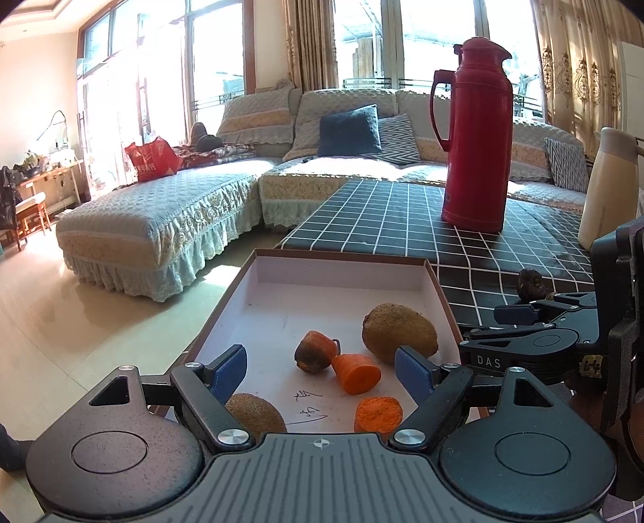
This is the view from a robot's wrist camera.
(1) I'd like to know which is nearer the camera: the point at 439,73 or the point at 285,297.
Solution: point at 285,297
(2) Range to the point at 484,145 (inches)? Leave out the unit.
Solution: 17.6
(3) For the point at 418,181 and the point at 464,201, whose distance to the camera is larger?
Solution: point at 418,181
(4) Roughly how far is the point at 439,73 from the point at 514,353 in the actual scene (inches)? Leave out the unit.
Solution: 21.1
